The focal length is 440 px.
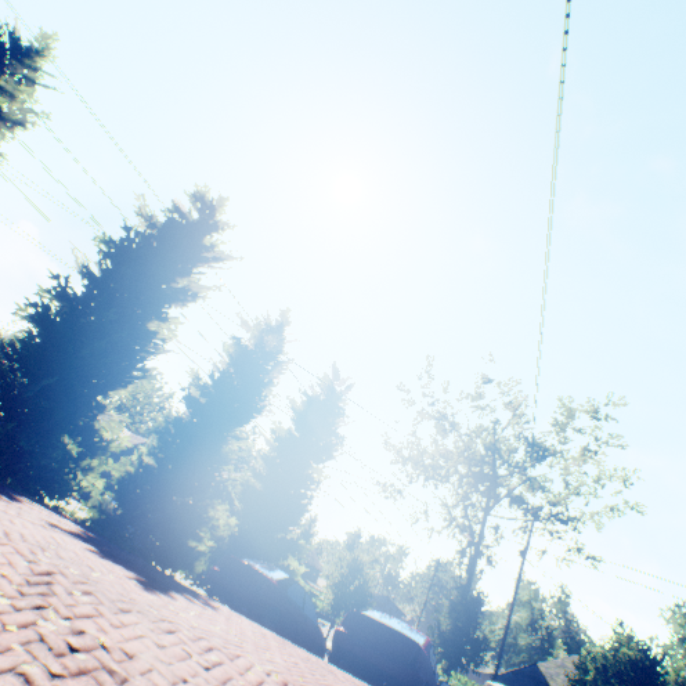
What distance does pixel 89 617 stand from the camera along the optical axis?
11.1ft

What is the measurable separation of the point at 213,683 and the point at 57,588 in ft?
5.07

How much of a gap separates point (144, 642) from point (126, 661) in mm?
557

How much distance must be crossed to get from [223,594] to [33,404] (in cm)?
644

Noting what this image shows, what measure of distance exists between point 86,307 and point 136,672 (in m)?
11.5

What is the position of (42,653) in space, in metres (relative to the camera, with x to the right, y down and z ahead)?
(-1.76, 1.82, 2.52)

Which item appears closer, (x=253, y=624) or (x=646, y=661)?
(x=253, y=624)

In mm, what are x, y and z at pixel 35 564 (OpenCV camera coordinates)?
(-2781, 2025, 3942)

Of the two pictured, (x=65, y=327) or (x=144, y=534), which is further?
(x=144, y=534)

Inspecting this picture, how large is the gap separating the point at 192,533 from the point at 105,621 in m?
11.9

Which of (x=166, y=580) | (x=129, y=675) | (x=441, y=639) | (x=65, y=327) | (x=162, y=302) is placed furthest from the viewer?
(x=441, y=639)

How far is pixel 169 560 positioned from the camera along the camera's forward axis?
557 inches

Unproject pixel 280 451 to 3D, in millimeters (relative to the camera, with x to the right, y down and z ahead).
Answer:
(-2997, 5282, 20916)

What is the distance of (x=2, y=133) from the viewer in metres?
10.3

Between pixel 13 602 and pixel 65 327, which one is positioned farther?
pixel 65 327

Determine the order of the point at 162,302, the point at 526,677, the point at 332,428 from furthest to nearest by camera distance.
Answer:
the point at 526,677 → the point at 332,428 → the point at 162,302

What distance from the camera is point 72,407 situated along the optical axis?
11661mm

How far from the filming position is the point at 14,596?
307 cm

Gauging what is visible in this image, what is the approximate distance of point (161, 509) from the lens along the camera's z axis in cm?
1482

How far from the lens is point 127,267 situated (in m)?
12.8

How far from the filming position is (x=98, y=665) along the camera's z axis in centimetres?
272

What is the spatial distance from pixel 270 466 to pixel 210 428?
17.5 feet

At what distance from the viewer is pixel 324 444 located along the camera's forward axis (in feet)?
67.0
